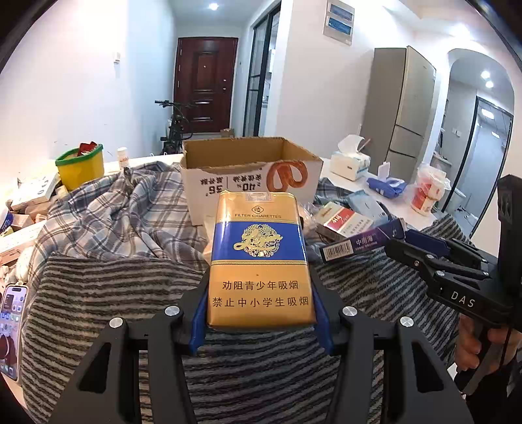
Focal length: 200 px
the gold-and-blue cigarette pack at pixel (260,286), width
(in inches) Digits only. 2.0
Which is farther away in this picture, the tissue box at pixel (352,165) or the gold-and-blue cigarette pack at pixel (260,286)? tissue box
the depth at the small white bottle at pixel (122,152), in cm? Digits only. 43.9
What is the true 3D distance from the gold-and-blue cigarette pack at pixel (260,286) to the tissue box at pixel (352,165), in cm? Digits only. 54.3
